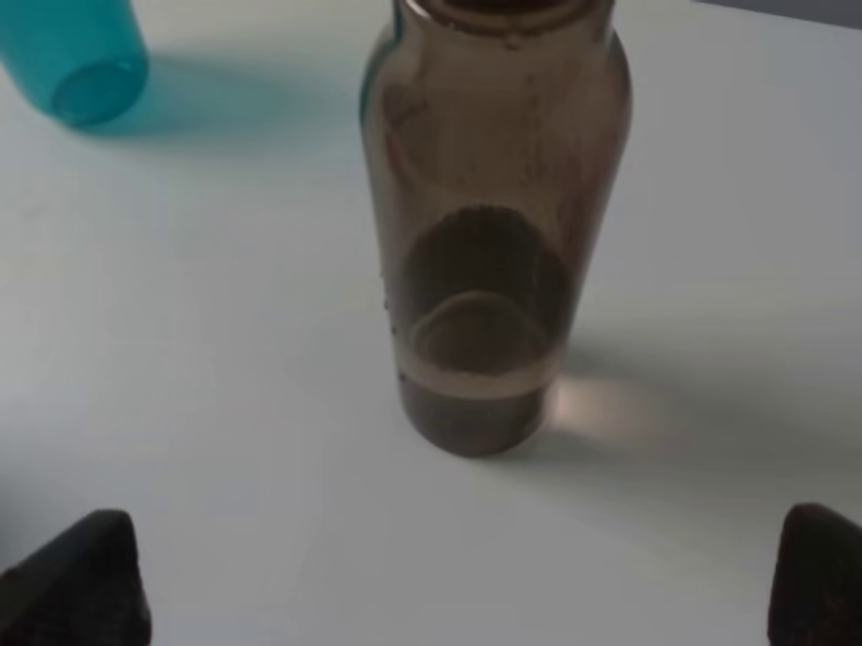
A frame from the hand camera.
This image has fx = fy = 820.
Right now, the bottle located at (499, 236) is 100 millimeters from the gripper tips.
